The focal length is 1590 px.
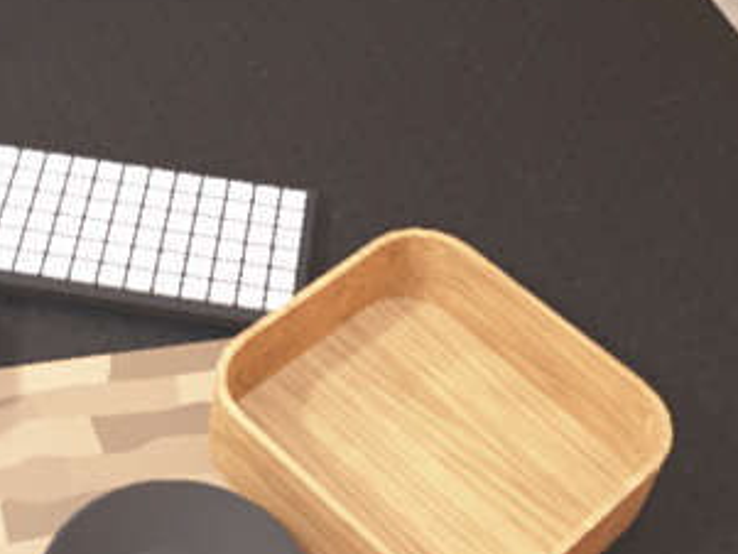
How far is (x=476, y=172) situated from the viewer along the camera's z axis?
47.41 inches

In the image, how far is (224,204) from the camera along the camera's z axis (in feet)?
3.685

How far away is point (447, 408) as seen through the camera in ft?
3.448

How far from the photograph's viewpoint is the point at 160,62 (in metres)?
1.233

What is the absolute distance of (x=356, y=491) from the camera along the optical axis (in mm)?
998

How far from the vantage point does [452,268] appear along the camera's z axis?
3.517 feet

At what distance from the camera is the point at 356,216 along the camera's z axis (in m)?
1.157

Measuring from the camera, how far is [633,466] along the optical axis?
1.035 meters

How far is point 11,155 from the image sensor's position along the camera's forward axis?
1119 millimetres
